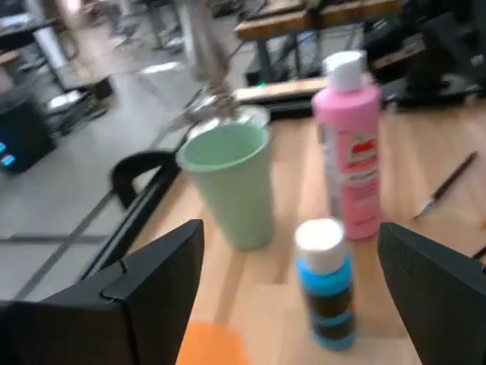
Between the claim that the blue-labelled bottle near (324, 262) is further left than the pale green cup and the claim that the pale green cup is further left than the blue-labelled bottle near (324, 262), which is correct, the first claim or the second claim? the second claim
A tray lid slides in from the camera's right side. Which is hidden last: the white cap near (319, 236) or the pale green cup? the pale green cup
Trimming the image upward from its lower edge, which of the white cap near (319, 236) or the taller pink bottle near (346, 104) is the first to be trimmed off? the white cap
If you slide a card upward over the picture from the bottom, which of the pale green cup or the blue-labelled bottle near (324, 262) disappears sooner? the blue-labelled bottle
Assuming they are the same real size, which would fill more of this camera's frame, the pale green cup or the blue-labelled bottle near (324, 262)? the blue-labelled bottle
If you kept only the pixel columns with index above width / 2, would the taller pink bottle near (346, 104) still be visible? yes
